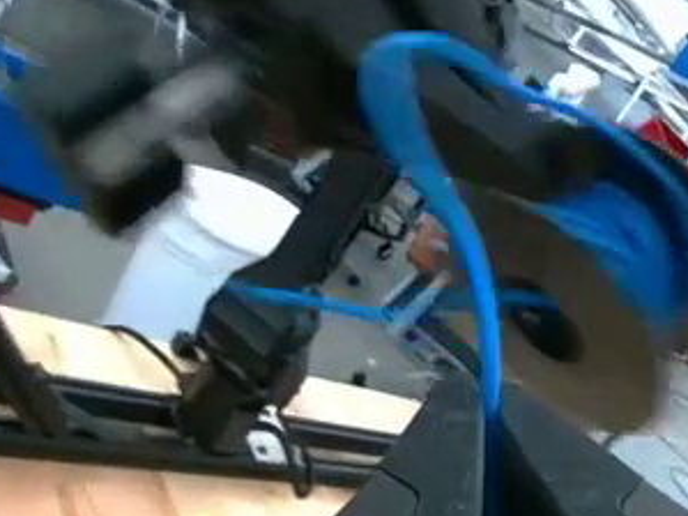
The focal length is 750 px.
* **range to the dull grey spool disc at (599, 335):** 16cm.
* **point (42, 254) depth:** 232cm.
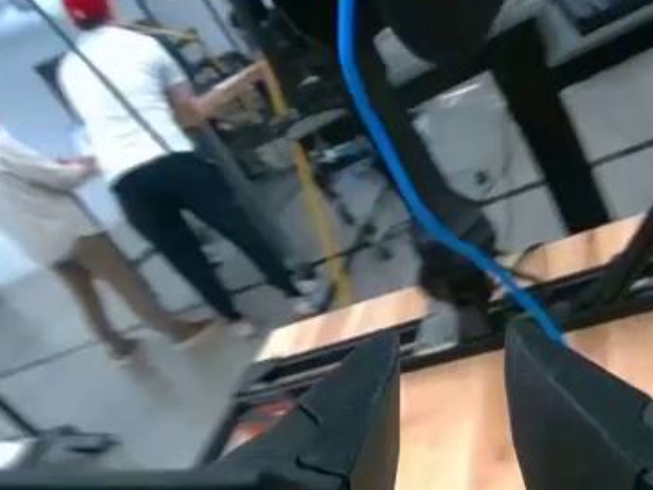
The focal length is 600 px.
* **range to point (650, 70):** 283cm.
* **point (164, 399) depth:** 289cm.
